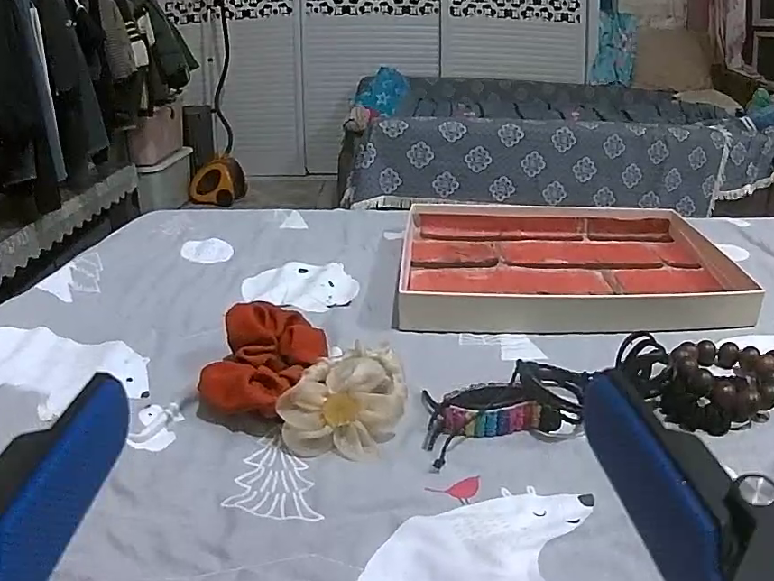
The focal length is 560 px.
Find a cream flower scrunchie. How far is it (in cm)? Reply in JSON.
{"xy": [349, 401], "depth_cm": 30.5}
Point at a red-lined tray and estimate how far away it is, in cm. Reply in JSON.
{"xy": [479, 267], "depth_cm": 55.3}
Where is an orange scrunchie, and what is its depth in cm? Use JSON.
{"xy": [273, 345], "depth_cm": 36.0}
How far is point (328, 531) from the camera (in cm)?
24.1
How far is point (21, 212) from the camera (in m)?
1.788
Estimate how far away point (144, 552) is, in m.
0.219
